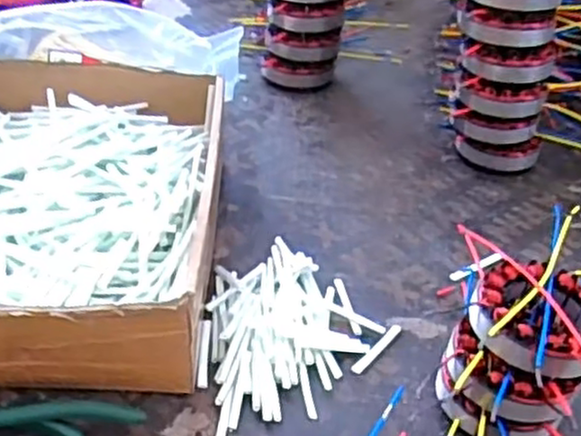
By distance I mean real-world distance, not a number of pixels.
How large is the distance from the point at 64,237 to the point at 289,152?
0.262m

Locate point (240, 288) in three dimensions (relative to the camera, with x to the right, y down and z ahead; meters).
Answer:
(-0.038, 0.056, 0.560)

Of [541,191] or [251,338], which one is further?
[541,191]

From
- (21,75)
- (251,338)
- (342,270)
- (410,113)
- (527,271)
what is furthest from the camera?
(410,113)

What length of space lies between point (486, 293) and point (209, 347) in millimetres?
205

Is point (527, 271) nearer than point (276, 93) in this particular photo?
Yes

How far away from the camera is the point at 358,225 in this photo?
653 mm

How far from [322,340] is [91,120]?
300 millimetres

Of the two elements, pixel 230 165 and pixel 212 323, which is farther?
pixel 230 165

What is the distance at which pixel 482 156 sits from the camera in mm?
734

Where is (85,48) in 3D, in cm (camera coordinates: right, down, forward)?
(-19.7, -16.3, 71.2)

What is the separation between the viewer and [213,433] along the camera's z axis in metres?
0.467

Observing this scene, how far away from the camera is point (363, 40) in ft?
3.090

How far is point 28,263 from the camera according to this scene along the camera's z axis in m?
0.536

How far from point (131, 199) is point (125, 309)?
0.178 metres

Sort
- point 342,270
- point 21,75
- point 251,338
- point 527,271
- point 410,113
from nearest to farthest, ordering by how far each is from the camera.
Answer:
point 527,271
point 251,338
point 342,270
point 21,75
point 410,113

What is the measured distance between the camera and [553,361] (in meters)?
0.430

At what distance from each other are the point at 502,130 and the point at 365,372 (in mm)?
318

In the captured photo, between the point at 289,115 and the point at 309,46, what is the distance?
87 mm

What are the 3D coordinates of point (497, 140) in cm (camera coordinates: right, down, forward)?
(20.7, -7.6, 71.1)

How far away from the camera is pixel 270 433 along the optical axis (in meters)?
0.468

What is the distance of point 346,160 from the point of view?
2.418ft

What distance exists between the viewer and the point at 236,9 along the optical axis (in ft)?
3.426
